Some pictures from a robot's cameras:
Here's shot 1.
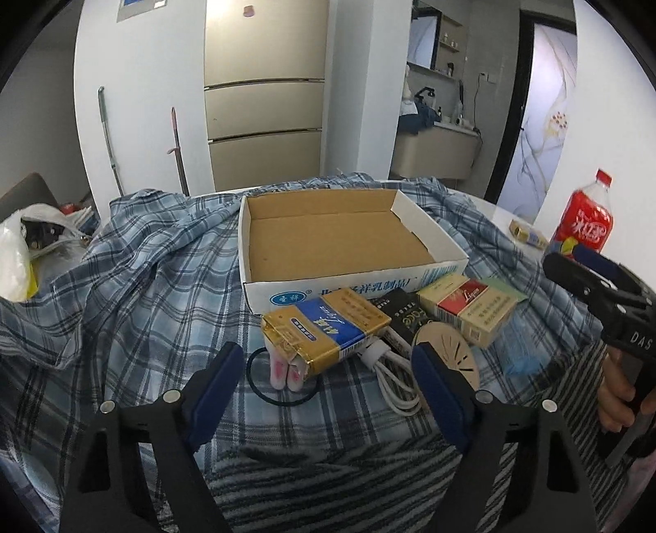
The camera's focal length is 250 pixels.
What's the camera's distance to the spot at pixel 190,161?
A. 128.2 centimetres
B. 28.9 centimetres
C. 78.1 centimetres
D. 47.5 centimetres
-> A
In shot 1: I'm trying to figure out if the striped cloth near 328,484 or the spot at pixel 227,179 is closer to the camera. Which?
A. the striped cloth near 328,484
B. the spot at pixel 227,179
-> A
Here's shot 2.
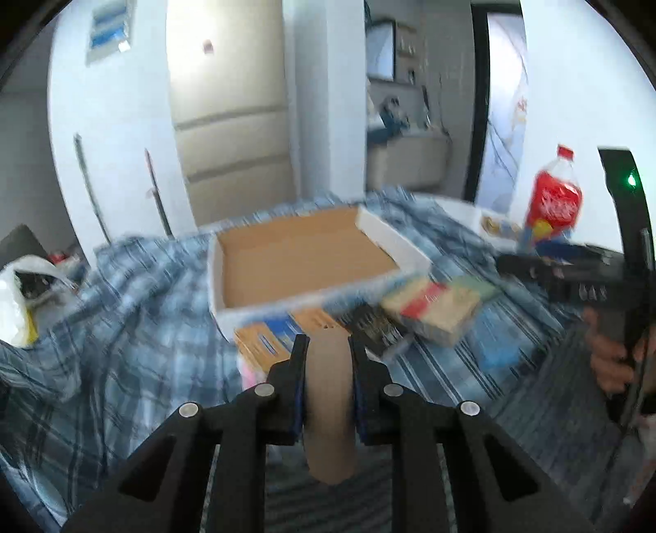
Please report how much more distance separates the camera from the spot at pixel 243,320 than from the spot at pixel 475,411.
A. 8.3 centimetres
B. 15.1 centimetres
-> B
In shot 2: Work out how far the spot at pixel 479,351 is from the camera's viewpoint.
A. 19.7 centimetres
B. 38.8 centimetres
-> A
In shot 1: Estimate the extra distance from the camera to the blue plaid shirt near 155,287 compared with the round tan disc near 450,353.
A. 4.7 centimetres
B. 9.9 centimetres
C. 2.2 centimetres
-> A
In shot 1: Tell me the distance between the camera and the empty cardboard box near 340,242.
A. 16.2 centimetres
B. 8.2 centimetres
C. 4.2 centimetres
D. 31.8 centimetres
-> D
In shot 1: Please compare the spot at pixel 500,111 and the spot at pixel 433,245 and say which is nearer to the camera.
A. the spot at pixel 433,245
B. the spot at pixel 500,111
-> A
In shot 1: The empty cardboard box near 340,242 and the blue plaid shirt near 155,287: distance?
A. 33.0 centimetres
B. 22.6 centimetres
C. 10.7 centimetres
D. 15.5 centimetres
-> B
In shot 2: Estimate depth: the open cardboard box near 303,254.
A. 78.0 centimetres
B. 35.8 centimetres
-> B
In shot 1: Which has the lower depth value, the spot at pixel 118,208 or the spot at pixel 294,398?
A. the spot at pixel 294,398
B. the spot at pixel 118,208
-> A
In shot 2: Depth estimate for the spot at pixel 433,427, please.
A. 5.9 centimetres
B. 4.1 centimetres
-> A
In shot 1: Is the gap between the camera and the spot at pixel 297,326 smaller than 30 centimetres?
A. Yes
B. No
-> A
